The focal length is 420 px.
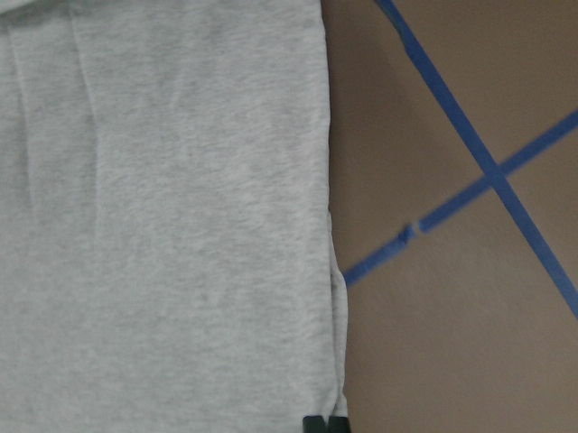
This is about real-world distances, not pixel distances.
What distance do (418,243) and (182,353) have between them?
163mm

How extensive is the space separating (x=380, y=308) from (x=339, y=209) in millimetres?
73

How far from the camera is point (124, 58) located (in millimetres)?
253

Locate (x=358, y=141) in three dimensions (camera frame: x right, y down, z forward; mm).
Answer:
(44, -47, 267)

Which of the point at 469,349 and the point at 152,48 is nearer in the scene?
the point at 152,48

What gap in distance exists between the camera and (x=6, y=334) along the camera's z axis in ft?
0.86

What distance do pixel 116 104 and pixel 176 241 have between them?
0.303ft

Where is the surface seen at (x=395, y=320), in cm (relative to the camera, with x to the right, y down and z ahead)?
(7.1, 7.1, 28.2)

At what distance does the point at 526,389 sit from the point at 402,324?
0.336 feet

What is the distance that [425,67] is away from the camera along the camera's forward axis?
26.3 cm

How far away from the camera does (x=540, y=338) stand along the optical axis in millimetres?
288

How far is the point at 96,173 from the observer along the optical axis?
0.847ft

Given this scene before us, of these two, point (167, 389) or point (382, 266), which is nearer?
point (167, 389)

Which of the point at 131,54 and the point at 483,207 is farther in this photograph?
the point at 483,207

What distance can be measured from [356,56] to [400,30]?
0.104ft

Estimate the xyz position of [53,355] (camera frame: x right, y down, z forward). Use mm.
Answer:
(-147, 88, 260)

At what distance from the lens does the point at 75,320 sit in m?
0.26

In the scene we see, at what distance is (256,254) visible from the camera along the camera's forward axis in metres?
0.25

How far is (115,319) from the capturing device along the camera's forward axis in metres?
0.26

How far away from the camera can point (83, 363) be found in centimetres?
25.6

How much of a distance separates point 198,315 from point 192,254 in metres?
0.04
